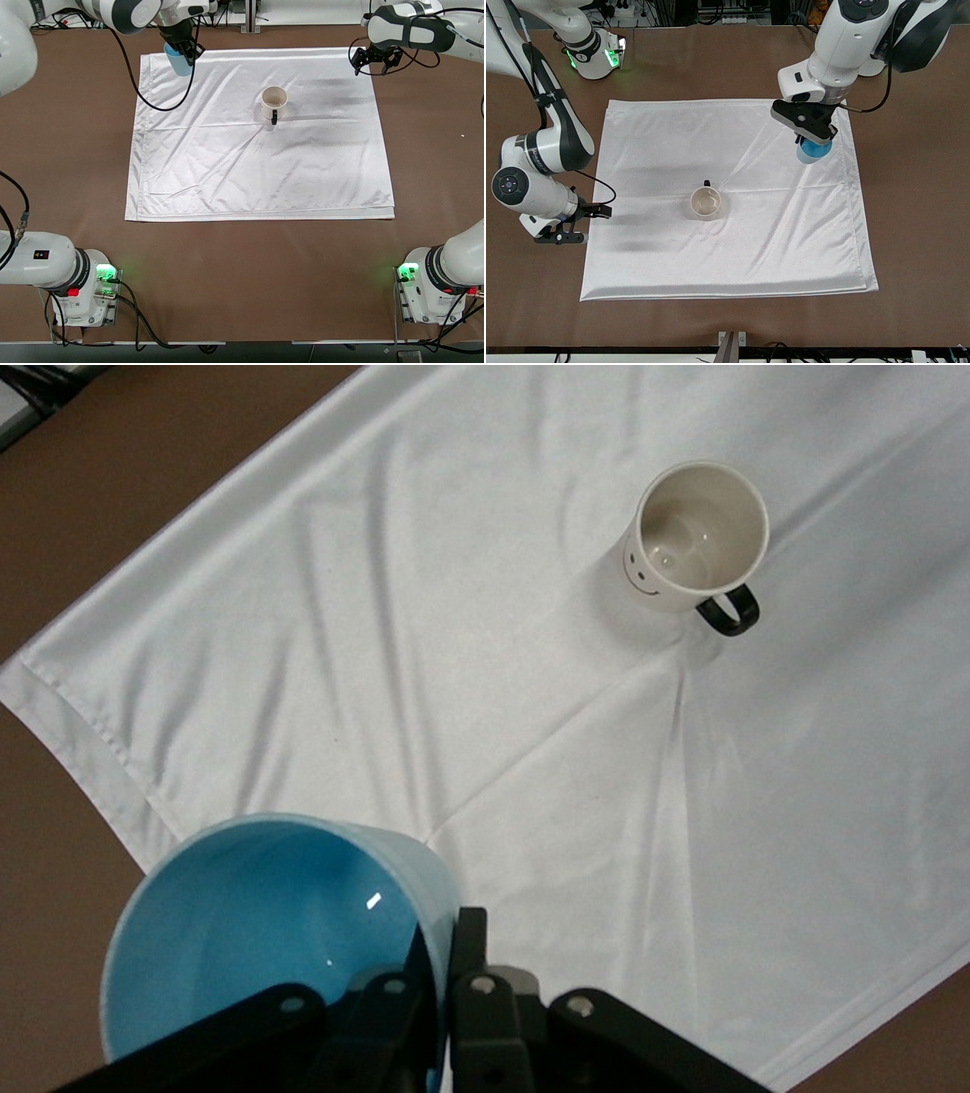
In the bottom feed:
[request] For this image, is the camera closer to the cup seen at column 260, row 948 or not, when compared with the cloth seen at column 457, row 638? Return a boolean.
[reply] True
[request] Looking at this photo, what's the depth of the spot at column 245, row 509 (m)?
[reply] 0.495 meters
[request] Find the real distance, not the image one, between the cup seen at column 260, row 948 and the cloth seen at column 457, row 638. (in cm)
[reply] 35.8 centimeters
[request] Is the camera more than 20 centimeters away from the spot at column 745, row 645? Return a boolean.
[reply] True
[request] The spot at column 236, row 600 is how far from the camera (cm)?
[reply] 49.9 centimeters
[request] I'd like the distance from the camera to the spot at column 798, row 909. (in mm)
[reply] 496 millimeters
